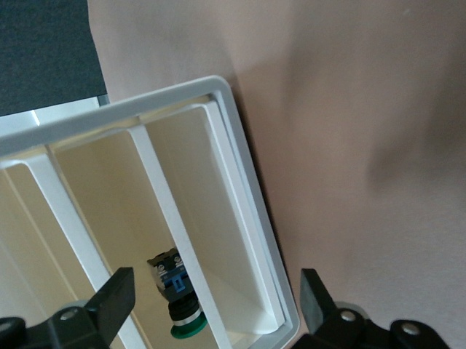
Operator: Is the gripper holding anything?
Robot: No, nothing is between the gripper's fingers.
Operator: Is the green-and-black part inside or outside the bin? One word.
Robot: Inside
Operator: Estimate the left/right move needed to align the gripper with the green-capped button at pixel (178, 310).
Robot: 4.6 centimeters left
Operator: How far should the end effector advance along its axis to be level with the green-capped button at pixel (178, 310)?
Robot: 10.9 centimeters
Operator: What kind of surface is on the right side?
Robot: A plain, pale brownish surface
